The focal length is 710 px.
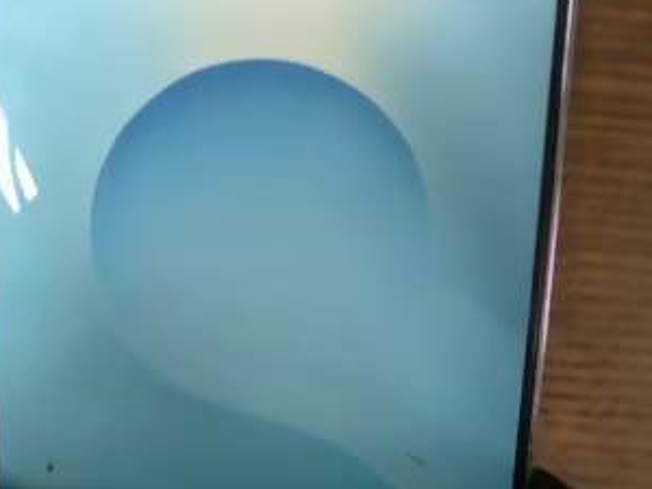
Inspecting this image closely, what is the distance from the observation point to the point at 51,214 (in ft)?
0.250

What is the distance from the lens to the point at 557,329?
98 millimetres

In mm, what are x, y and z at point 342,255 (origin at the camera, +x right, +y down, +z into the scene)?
(2, 1, 80)

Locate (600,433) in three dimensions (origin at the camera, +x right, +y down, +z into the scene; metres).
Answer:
(0.037, 0.026, 0.100)

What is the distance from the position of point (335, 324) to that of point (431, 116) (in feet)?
0.084

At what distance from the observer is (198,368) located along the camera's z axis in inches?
3.14

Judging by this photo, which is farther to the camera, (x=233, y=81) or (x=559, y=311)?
(x=559, y=311)

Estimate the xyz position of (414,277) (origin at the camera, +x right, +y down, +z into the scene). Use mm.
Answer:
(10, 4, 81)

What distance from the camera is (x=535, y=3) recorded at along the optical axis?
8.0 cm

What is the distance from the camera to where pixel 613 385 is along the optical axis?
100 mm

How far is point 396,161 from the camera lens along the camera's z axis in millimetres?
80

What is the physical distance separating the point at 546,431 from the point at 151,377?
0.055m

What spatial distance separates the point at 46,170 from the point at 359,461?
0.161 ft

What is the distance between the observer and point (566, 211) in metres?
0.096

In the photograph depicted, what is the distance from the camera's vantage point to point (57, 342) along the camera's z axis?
7.8 centimetres

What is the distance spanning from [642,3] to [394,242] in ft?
0.151

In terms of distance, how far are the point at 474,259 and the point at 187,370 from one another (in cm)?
3.5

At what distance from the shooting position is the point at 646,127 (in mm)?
95

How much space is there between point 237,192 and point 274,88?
1.2 cm

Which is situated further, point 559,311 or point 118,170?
point 559,311
